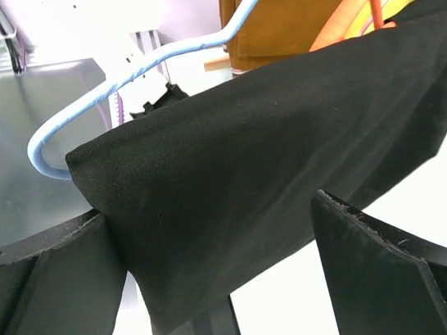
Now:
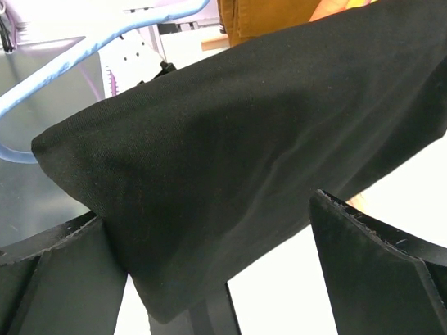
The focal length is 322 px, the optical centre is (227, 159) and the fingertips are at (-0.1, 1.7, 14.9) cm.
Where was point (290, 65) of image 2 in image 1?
[299, 88]
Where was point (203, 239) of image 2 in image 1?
[214, 251]
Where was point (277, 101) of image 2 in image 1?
[288, 121]
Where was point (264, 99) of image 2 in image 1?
[277, 119]
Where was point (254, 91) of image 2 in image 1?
[268, 111]
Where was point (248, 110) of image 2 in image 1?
[263, 129]
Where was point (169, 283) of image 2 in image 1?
[176, 292]
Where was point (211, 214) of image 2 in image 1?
[222, 227]
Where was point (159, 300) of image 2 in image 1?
[164, 308]
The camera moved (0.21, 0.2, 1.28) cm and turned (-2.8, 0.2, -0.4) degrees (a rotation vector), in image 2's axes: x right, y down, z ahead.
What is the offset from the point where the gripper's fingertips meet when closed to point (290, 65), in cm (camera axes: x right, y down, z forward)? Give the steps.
Match in image 1: (299, 88)
Lens distortion: too large to triangulate
Depth ≈ 14.1 cm
Right of the camera = (x - centre x) * depth / focal length = (290 - 227) * 14.1 / 322 = 2.8 cm
Down from the camera = (y - centre y) * depth / focal length = (65 - 159) * 14.1 / 322 = -4.1 cm
Offset = (right, down, depth) - fingertips = (2.8, -4.1, 14.1) - (-0.1, 1.7, 14.9) = (2.9, -5.8, -0.8) cm
Between the fingers? no
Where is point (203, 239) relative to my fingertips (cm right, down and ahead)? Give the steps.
Match in image 1: (214, 251)
Lens distortion: small
Corrected for the turn = (214, 251) rotated by (2.8, -0.2, 0.4) degrees = (212, 234)
Disparity in x = 212 - 203 = 9 px, too small to triangulate
Depth ≈ 15.3 cm
Right of the camera = (x - centre x) * depth / focal length = (203 - 227) * 15.3 / 322 = -1.1 cm
Down from the camera = (y - centre y) * depth / focal length = (239 - 159) * 15.3 / 322 = 3.8 cm
Offset = (right, down, depth) - fingertips = (-1.1, 3.8, 15.3) - (-0.1, 1.7, 14.9) = (-1.0, 2.1, 0.4) cm
Between the fingers? maybe
